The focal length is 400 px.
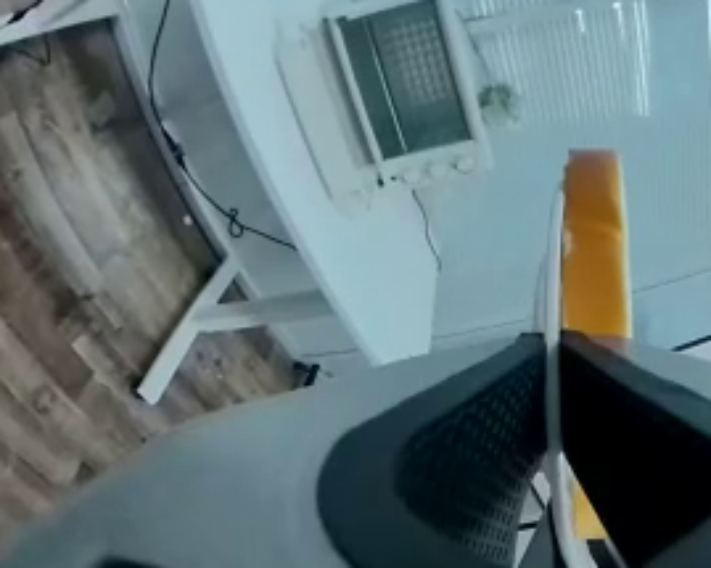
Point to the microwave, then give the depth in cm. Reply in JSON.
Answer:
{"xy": [400, 83], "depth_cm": 79.5}

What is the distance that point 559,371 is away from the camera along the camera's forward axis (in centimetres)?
10.0

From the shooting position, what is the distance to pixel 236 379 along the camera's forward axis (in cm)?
157.3

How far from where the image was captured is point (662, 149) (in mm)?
929

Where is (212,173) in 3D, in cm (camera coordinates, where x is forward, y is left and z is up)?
(142.4, 50.0, 34.7)

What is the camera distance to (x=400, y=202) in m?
1.096

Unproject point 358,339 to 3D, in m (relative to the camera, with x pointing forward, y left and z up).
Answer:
(0.752, -0.003, -0.095)

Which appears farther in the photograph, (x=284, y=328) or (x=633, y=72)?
(x=284, y=328)

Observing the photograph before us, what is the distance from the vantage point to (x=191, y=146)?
1.381 m

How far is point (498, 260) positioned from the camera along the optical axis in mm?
1360

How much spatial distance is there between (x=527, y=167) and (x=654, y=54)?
52.5 cm

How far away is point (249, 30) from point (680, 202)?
1.342 metres

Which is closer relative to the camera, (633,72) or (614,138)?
(633,72)

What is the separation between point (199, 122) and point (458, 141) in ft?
2.973

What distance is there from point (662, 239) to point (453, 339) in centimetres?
91.4

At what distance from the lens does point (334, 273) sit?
0.703 meters

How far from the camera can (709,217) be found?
3.400 ft

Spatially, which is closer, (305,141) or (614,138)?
(305,141)
